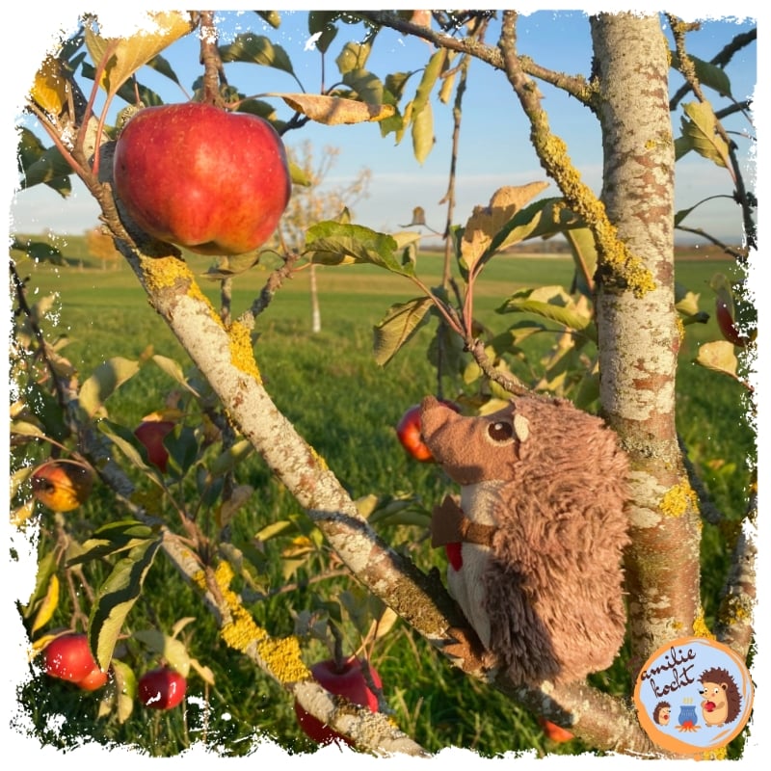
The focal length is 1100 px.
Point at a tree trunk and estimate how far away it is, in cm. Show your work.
Position in the image: (644, 332)
Endpoints: (629, 13), (634, 674)
Size in the image = √((634 - 629)² + (674 - 13)²) = 661 px
Real size ≈ 31.4 cm
Distance from the camera = focal length · real size / size in the image = 1100 · 31.4 / 661 = 52.3 cm
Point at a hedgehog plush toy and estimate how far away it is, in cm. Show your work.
Position in the image: (533, 534)
Endpoints: (507, 407), (565, 681)
Size in the image = √((565 - 507)² + (681 - 407)²) = 280 px
Real size ≈ 12.7 cm
Distance from the camera = focal length · real size / size in the image = 1100 · 12.7 / 280 = 49.9 cm
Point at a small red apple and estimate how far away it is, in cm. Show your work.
Position in the image: (201, 177)
Endpoints: (117, 148), (284, 204)
Size in the image = √((284 - 117)² + (204 - 148)²) = 176 px
Real size ≈ 8.1 cm
Distance from the camera = focal length · real size / size in the image = 1100 · 8.1 / 176 = 50.6 cm
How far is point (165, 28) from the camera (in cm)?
50.1
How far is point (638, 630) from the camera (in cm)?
55.0
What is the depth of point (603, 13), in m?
0.53
